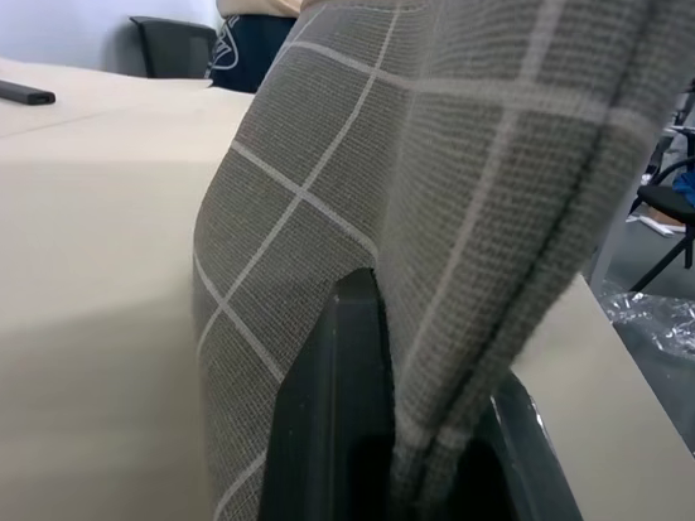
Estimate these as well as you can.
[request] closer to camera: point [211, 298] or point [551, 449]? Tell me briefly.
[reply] Point [551, 449] is the nearer one.
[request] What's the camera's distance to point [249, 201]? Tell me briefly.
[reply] The camera is 132 mm from point [249, 201].
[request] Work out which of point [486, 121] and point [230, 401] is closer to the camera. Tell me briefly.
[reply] Point [486, 121], I think.
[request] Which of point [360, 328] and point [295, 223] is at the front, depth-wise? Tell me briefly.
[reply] Point [360, 328] is closer to the camera.
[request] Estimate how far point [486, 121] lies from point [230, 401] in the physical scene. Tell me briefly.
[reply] Best guess: 78 mm.
